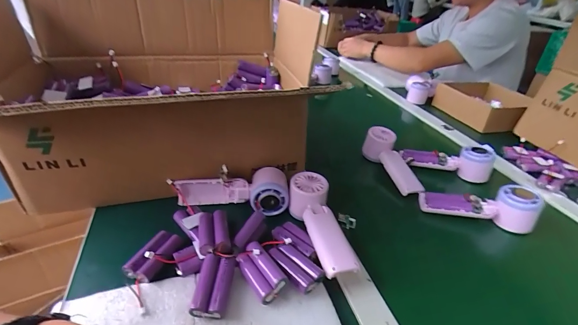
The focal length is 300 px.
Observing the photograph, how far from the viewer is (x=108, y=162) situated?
1.317 feet

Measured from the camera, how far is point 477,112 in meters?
0.962

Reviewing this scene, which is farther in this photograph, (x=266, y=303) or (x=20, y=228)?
(x=20, y=228)

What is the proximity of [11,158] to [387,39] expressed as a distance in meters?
1.484

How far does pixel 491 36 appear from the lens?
1.059 meters

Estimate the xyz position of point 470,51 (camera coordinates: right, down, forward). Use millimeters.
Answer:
(657, -401, 1104)

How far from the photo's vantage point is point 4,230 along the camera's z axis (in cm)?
75.6

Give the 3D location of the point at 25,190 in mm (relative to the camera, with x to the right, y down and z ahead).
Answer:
(-346, 37, 399)

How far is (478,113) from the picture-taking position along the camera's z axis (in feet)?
3.157

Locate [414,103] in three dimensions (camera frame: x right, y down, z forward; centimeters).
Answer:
(38.9, -18.4, 94.2)

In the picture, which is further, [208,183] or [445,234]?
[445,234]

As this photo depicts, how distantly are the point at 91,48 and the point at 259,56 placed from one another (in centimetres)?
29.3

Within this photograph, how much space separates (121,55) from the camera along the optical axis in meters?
0.547

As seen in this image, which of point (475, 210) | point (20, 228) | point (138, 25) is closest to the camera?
point (475, 210)

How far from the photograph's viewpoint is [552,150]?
2.083 feet

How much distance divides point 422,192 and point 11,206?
3.141 ft

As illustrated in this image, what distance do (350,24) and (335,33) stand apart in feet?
0.543

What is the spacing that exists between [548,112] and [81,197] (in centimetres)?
88.3

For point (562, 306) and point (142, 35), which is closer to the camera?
point (142, 35)

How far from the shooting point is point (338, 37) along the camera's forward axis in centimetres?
169.0

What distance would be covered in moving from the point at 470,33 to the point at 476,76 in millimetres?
159

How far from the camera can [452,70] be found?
1.141 meters

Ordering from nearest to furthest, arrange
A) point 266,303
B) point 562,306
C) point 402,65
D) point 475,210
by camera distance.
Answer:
point 266,303
point 475,210
point 562,306
point 402,65
